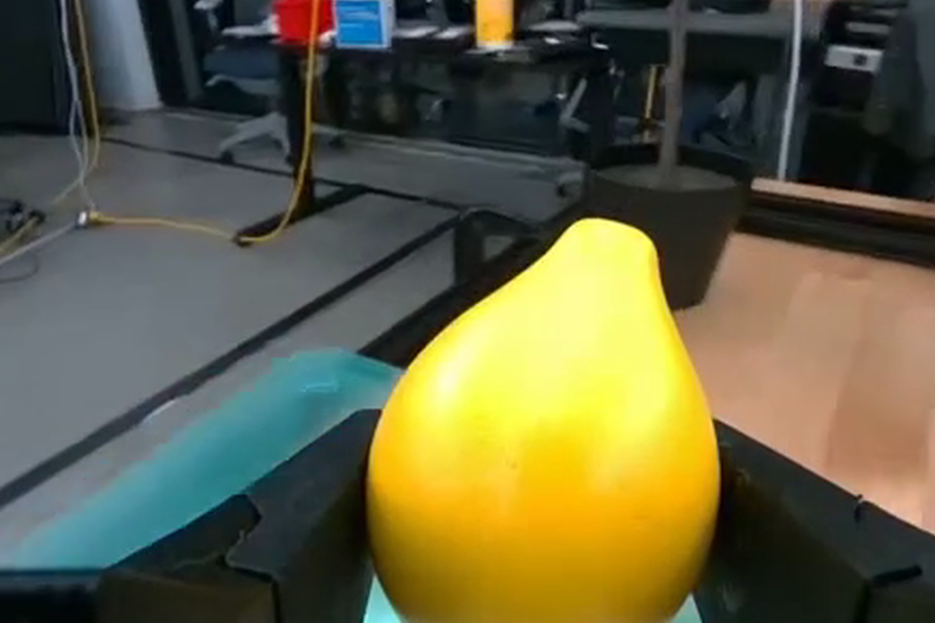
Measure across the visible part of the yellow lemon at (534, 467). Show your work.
Actual size ≈ 4.2 cm
Endpoints: (372, 523), (706, 409)
Apparent size = √((706 − 372)² + (523 − 409)²) = 353 px
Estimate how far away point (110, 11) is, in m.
4.326
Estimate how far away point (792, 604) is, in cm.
7.0
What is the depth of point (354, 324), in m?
2.289
